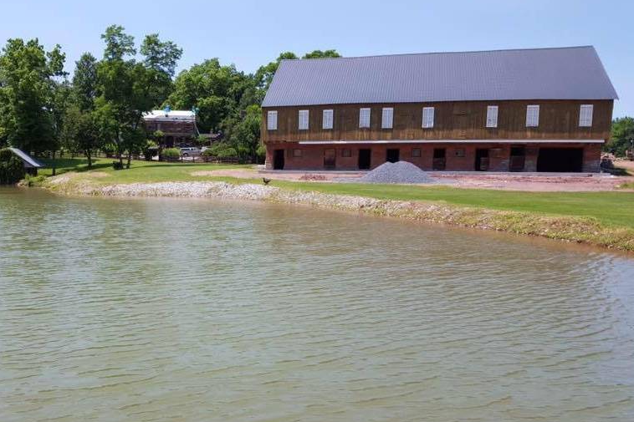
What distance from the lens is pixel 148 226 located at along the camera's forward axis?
23.8 m

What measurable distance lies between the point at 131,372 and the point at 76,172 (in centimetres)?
5356

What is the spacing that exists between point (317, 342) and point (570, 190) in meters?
31.7

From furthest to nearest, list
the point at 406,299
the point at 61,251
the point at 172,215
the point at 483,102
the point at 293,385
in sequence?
the point at 483,102
the point at 172,215
the point at 61,251
the point at 406,299
the point at 293,385

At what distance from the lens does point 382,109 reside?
5218 centimetres

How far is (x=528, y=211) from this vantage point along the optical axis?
25.1 metres

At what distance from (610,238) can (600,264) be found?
3682mm

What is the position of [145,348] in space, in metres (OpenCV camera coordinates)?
(-2.68, 2.14, 8.81)

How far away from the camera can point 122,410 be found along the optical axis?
6743 millimetres

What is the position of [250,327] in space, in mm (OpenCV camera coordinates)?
(-1154, 2032, 9830)

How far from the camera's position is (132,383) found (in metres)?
7.50

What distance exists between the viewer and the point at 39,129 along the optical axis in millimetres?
63712

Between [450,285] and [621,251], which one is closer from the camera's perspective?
[450,285]

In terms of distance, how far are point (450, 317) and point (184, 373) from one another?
526 centimetres

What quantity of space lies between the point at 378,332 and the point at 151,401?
165 inches

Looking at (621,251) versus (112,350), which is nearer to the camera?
(112,350)

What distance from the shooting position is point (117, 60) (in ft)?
223

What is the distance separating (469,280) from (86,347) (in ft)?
29.7

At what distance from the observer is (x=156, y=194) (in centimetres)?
4187

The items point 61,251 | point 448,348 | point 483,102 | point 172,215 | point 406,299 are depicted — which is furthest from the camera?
point 483,102

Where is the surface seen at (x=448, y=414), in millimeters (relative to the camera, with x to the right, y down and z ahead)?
(1583, 2443, 6828)

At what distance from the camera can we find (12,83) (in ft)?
208

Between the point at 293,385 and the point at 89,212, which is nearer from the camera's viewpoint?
the point at 293,385
